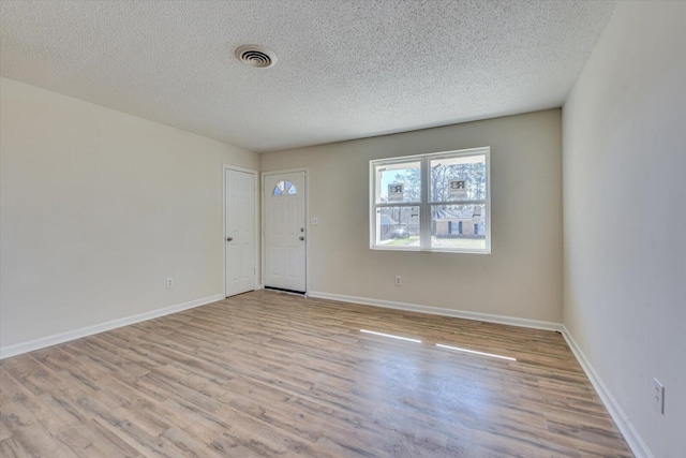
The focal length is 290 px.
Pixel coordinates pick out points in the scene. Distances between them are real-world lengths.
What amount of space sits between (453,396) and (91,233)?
3.74 meters

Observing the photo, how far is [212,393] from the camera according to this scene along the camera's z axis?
2014 millimetres

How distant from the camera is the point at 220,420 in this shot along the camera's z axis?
1732 mm

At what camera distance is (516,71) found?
238 cm

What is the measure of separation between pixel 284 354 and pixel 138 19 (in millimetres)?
2654

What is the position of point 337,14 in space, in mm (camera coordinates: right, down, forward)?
(-35, -1288, 1746)

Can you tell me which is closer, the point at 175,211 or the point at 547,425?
the point at 547,425

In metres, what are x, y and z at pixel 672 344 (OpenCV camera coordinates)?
(1.35, 0.47, 1.19)

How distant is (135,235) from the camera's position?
3436mm

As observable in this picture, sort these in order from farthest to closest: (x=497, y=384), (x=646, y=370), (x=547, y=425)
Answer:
(x=497, y=384) → (x=547, y=425) → (x=646, y=370)

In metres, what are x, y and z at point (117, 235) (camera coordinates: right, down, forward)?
(-2.54, 0.07, 3.27)

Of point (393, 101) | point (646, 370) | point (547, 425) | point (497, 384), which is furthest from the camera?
point (393, 101)

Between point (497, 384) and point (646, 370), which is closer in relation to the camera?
point (646, 370)

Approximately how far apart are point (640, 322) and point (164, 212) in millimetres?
4454

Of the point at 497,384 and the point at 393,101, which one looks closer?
the point at 497,384

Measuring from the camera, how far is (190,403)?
6.21 ft

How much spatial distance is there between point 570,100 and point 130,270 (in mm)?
4956

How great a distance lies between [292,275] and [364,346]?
2394mm

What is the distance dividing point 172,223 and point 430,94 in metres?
3.46

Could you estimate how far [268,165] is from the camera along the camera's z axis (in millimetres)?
5113

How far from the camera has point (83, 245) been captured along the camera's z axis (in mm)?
3000

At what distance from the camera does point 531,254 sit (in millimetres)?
3252

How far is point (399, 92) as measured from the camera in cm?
275
